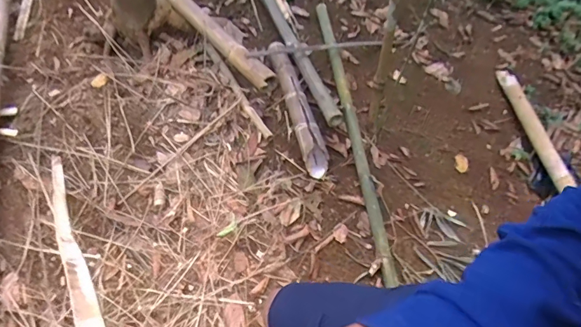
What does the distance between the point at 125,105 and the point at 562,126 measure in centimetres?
204.4

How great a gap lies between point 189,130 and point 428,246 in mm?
1096

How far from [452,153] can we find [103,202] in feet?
4.86

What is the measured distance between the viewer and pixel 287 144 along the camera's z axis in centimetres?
179.2

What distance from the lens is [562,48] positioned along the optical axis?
8.018 ft

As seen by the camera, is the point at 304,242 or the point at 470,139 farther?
the point at 470,139

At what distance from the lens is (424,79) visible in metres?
2.21

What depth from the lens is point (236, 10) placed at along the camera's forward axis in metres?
2.42

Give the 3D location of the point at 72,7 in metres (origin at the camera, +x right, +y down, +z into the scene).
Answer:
(-1.203, -0.862, 2.294)

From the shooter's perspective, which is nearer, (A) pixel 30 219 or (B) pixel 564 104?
(A) pixel 30 219

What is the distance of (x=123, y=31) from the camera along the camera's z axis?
2.11 metres

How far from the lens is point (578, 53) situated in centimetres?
237.3

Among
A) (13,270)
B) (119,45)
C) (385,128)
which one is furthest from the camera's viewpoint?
(119,45)

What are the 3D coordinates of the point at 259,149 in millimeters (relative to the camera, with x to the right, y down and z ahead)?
(-130, -58, 1751)

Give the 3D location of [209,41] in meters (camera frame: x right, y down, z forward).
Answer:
(-0.406, -0.610, 2.079)

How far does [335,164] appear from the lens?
1710 millimetres

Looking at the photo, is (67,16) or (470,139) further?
(67,16)

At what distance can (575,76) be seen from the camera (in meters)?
2.29

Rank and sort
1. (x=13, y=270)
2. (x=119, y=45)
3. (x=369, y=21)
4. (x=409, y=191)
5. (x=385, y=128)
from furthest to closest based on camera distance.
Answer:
(x=369, y=21) → (x=119, y=45) → (x=385, y=128) → (x=409, y=191) → (x=13, y=270)

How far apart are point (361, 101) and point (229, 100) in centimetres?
63.4

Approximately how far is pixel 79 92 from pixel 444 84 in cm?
185.2

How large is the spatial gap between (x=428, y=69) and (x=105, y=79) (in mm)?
1708

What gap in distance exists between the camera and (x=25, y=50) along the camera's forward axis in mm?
2063
